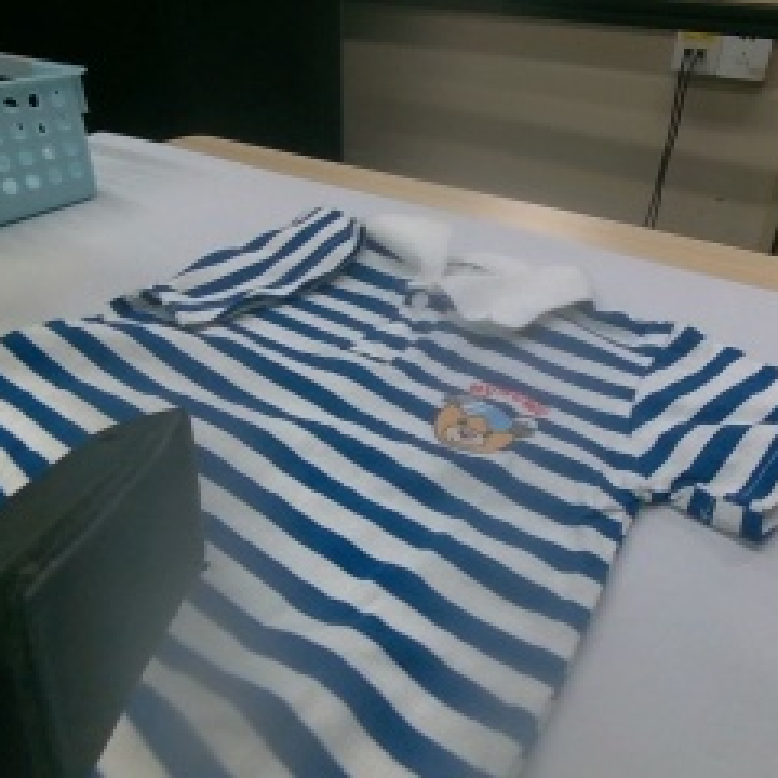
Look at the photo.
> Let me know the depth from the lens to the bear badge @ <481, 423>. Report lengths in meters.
About 0.27 m.
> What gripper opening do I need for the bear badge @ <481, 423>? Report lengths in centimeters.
About 4 cm.
